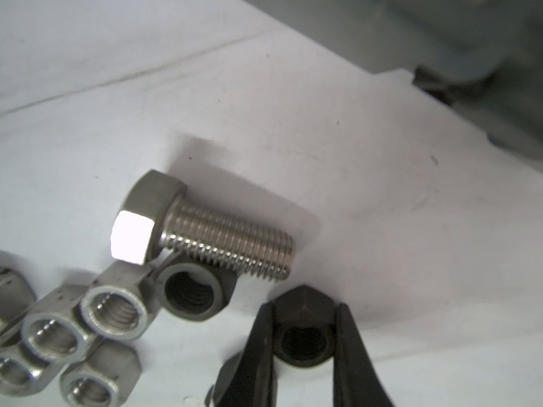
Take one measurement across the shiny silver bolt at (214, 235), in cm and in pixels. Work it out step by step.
Physical size ≈ 4.6 cm
Endpoints: (120, 210), (294, 257)
Apparent size = √((294 - 120)² + (257 - 210)²) = 180 px
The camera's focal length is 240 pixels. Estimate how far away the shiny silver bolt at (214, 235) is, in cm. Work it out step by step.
Distance from the camera = focal length · physical size / apparent size = 240 · 4.6 / 180 = 6.1 cm
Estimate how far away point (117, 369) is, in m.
0.098
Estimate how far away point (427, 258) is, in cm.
8.9
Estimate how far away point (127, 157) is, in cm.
7.8
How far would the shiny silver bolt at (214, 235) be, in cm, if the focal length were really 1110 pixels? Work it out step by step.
Distance from the camera = focal length · physical size / apparent size = 1110 · 4.6 / 180 = 28.4 cm
